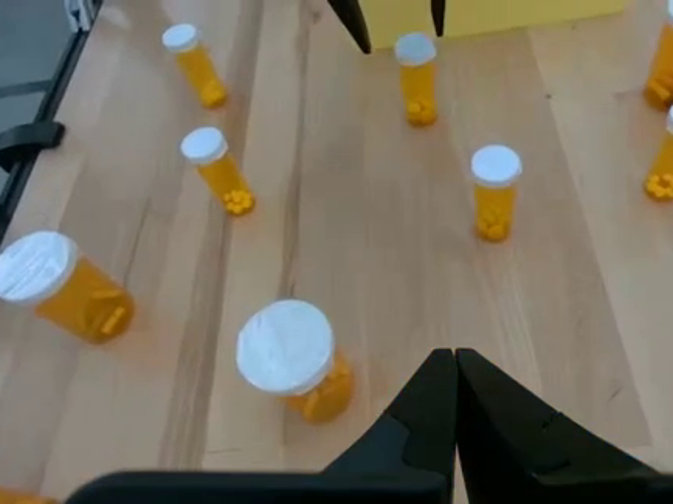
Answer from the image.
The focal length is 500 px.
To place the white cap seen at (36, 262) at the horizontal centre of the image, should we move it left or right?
Right

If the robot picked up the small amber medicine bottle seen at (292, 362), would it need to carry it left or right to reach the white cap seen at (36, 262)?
Left

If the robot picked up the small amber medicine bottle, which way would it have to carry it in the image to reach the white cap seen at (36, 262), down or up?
Up

